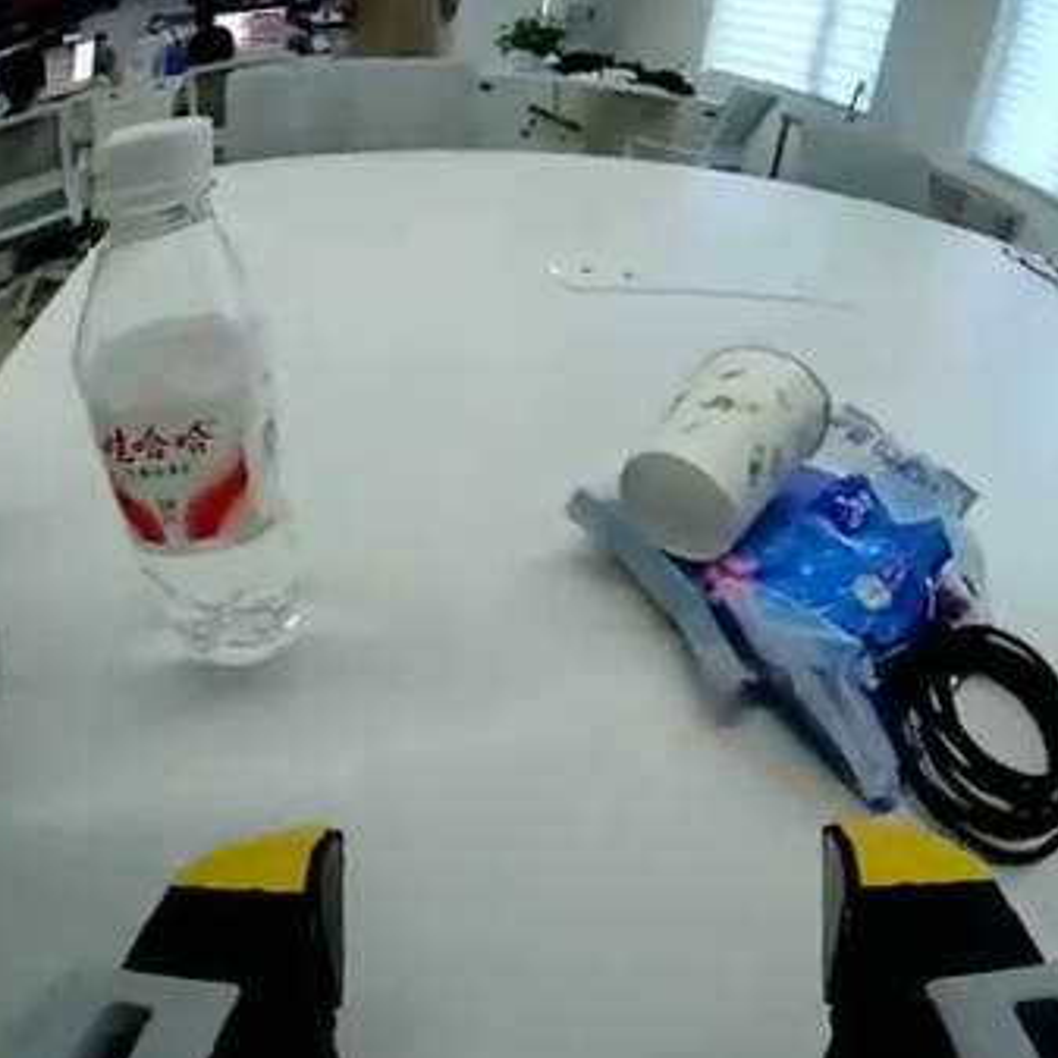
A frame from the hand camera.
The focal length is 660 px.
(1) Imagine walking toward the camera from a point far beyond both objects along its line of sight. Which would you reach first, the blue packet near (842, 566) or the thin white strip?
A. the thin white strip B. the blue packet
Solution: A.
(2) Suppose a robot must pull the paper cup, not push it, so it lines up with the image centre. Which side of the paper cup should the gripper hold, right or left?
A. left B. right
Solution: A.
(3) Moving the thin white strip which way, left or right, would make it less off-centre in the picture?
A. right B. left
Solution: B.
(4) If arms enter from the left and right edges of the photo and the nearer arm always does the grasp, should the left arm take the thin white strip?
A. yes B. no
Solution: B.
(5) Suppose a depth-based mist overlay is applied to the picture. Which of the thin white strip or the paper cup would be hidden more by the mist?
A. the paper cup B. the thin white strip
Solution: B.
